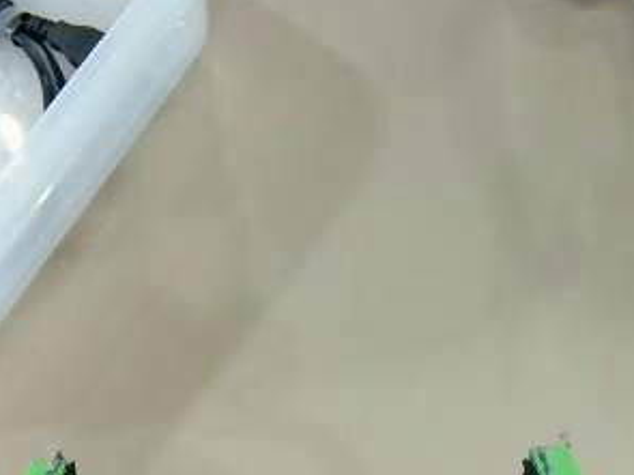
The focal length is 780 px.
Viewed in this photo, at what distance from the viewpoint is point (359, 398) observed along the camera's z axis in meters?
0.38

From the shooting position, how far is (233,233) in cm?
39.8

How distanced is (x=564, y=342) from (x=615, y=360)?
30 mm

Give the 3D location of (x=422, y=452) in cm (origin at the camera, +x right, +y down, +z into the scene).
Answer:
(5.2, 10.5, 37.1)

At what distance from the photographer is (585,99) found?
40.9 cm

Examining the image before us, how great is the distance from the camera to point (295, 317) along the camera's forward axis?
0.39m

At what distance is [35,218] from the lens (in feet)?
1.10

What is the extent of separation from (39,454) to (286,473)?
13.2cm

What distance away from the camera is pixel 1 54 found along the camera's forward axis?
1.335ft

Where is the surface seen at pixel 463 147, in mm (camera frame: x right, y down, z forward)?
(77, -48, 404)

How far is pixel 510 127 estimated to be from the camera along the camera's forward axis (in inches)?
15.99

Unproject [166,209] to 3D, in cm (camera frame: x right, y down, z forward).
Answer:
(-7.8, -1.5, 40.1)

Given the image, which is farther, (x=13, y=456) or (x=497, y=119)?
(x=497, y=119)

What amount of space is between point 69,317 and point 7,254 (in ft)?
0.21

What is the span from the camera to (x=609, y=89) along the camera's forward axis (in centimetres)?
41.0

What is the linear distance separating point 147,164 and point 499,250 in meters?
0.19

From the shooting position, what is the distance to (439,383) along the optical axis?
37.8cm

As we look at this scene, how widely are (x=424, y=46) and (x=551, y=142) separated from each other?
0.09 meters

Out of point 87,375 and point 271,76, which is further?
point 271,76

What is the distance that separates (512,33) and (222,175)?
0.18 meters

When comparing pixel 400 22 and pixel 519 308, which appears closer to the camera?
pixel 519 308
